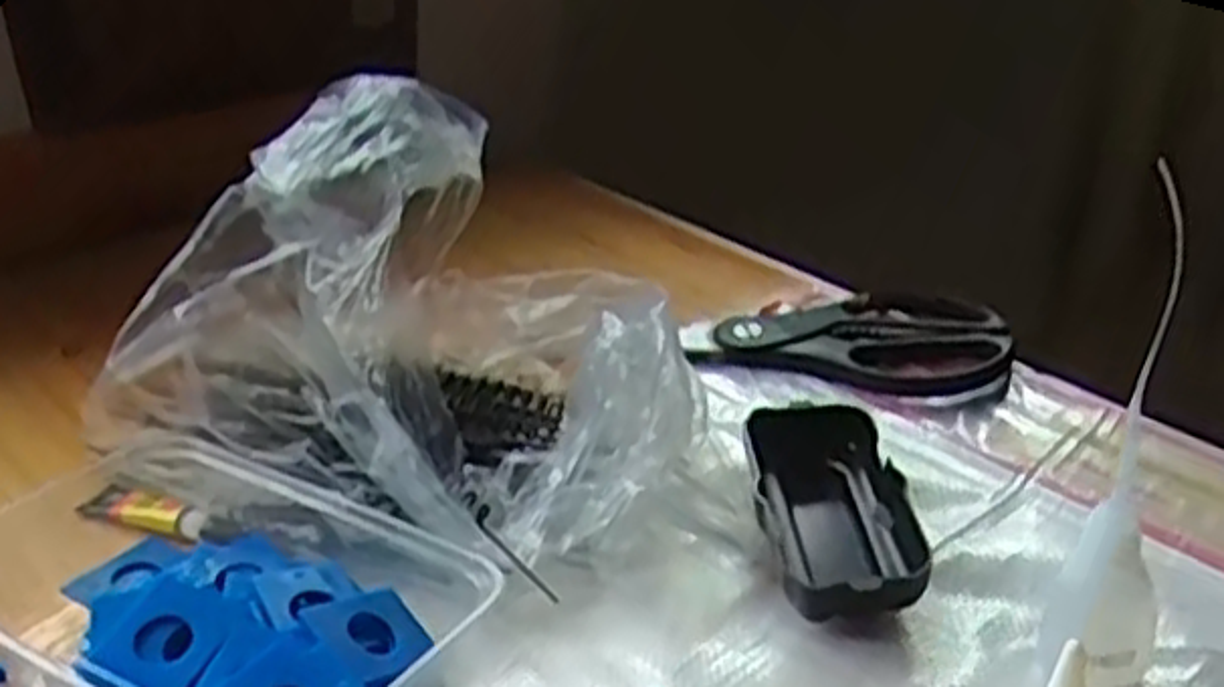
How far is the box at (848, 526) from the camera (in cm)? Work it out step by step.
Opposite edges: (798, 407), (872, 612)
True span ≈ 8.1 cm
Apparent span = √((872 - 798)² + (612 - 407)²) = 218 px
Focal length ≈ 1270 px
Depth = focal length × true span / apparent span = 1270 × 8.1 / 218 = 47.2 cm
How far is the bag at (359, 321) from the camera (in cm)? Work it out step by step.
Opposite edges: (213, 206), (622, 520)
True span ≈ 20.4 cm
Apparent span = √((622 - 213)² + (520 - 206)²) = 516 px
Depth = focal length × true span / apparent span = 1270 × 20.4 / 516 = 50.2 cm
